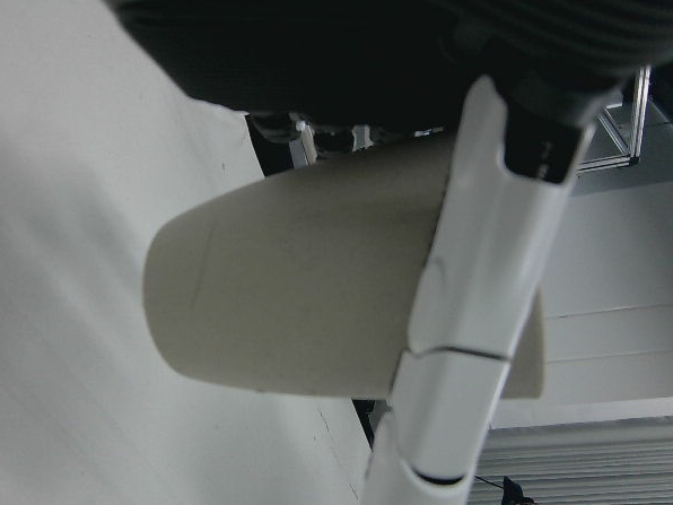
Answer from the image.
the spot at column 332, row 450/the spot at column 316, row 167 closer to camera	the spot at column 316, row 167
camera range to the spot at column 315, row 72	84 mm
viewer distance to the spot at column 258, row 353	126 mm
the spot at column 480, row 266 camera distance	79 mm
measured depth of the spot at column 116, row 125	350 mm
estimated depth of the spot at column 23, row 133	271 mm
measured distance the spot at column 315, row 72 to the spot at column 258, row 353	70 mm
